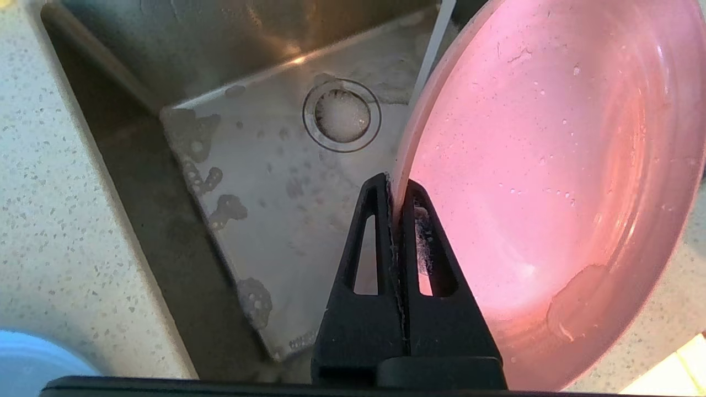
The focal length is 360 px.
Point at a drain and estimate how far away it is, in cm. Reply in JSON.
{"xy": [342, 106], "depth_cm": 54.3}
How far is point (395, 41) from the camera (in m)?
0.58
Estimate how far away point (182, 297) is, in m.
0.30
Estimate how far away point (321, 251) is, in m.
0.49
